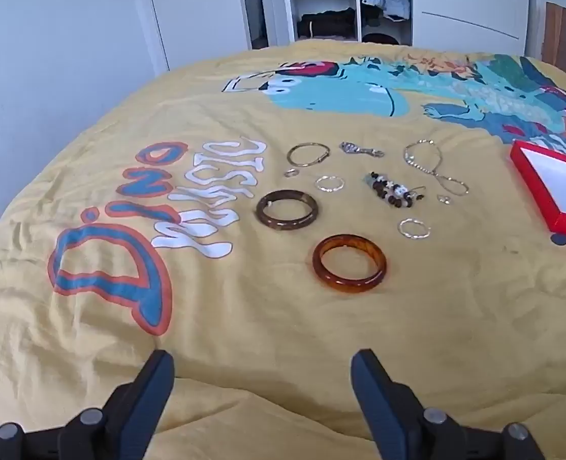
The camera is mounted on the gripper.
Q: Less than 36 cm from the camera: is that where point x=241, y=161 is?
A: no
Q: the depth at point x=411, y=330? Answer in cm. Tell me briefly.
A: 23.4 cm, roughly.
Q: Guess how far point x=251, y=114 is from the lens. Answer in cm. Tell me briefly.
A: 67.4 cm or so.
